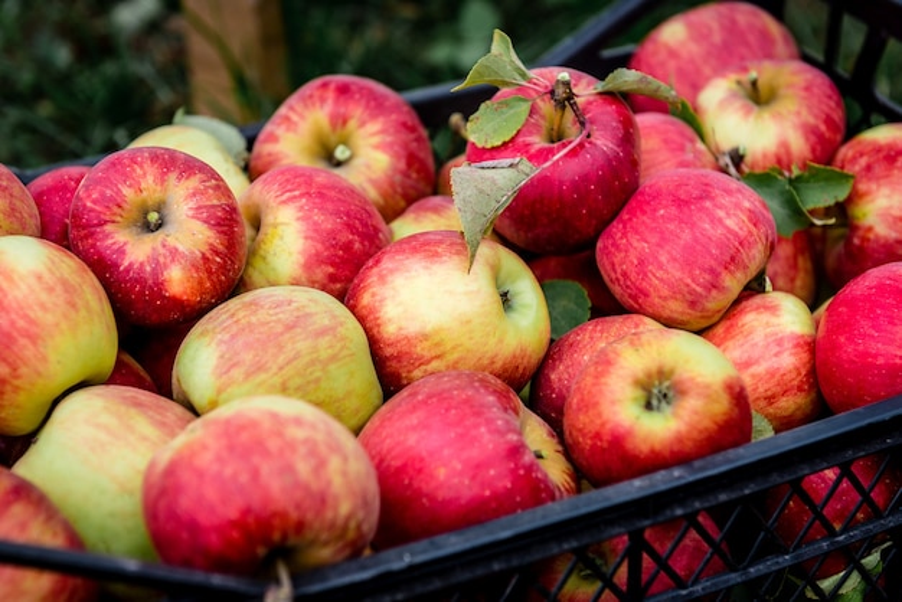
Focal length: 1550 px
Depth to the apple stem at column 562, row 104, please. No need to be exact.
approximately 65 centimeters
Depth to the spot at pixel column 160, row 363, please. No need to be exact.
approximately 64 centimeters
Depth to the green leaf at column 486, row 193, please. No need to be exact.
approximately 60 centimeters
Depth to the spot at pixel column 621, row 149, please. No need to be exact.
approximately 64 centimeters
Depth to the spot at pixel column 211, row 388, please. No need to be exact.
approximately 57 centimeters
